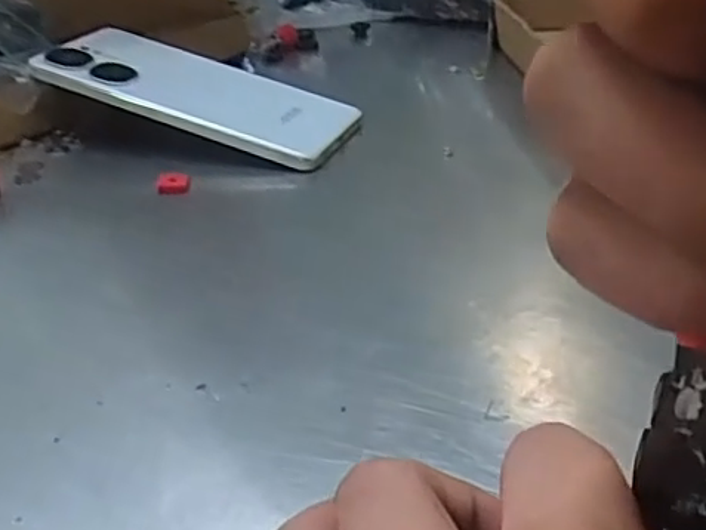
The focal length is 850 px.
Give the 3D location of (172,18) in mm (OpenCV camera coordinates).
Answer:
(-117, -160, 557)

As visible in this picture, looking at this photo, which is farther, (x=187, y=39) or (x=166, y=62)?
(x=187, y=39)

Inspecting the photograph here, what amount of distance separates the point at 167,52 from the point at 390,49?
225mm

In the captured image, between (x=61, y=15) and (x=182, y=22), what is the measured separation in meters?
0.075

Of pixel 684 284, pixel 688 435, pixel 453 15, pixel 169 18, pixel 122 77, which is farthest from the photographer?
pixel 453 15

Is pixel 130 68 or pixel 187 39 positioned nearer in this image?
pixel 130 68

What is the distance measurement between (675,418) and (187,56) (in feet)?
1.305

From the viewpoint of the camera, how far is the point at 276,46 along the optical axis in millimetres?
589

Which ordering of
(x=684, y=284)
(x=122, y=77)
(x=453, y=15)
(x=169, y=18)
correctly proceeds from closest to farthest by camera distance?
(x=684, y=284), (x=122, y=77), (x=169, y=18), (x=453, y=15)

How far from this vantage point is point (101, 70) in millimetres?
443

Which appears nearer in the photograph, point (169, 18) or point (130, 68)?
point (130, 68)

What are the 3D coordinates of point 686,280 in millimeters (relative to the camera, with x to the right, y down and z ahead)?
(47, 2, 118)

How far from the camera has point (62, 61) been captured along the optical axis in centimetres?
44.6

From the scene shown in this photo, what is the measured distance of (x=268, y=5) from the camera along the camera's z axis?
24.21 inches

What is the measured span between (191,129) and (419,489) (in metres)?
0.295

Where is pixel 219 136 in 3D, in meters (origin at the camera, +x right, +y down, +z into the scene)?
(-0.066, -0.063, 0.422)

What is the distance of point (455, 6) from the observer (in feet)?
2.112

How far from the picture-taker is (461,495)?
7.66 inches

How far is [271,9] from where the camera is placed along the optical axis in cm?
60.8

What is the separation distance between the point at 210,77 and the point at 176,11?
10.9cm

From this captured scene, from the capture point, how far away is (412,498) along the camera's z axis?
0.548 feet

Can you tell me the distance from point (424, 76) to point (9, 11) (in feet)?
0.993

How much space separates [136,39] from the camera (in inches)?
19.35
